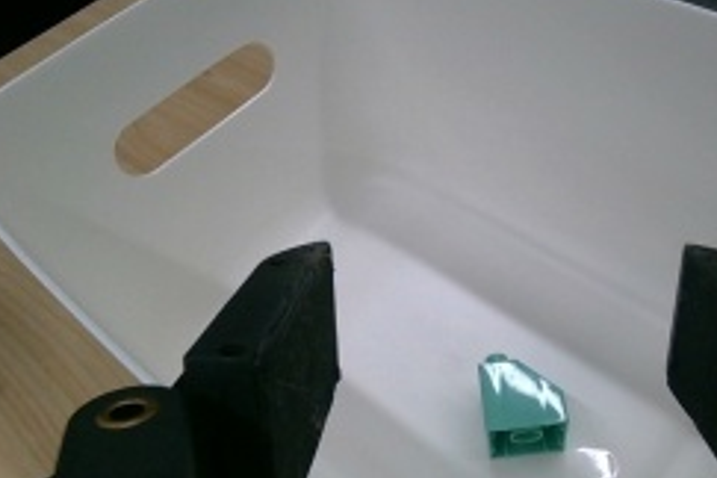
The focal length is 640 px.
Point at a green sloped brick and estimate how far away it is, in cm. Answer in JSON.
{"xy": [523, 408], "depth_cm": 24.6}
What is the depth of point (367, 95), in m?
0.32
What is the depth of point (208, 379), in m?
0.07
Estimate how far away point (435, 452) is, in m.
0.27
